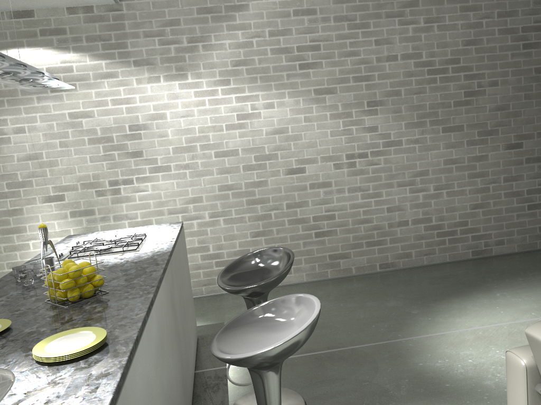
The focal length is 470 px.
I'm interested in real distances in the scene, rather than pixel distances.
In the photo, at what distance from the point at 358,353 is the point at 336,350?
17 centimetres

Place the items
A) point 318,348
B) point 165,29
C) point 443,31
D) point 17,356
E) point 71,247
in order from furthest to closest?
1. point 443,31
2. point 165,29
3. point 318,348
4. point 71,247
5. point 17,356

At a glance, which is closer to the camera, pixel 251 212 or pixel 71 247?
pixel 71 247

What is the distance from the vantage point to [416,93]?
16.2 ft

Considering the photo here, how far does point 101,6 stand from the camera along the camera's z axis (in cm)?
446

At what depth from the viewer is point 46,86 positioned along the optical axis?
9.66 ft

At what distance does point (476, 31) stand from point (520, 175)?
163 cm

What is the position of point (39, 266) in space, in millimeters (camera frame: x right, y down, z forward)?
(-1216, 336, 2470)

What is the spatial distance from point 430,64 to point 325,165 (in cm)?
153

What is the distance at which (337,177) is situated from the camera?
493 cm

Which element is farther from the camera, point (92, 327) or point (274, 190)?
point (274, 190)

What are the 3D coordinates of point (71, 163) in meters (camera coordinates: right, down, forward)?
(-1.95, -0.38, 4.60)

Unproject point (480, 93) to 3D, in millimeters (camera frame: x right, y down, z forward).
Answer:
(2244, -1171, 5006)

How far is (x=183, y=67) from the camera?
4.61 m

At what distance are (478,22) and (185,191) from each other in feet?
11.6

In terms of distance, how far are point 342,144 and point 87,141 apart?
256 centimetres

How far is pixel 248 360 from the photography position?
1.61 meters

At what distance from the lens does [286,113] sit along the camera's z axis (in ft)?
15.7

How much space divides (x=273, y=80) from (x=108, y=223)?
2.20 m

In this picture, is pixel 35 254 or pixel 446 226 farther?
pixel 446 226

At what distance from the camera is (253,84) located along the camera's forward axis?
471 cm

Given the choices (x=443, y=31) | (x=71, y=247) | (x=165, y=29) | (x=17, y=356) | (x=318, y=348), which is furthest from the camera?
(x=443, y=31)

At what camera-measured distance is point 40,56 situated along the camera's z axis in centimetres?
445
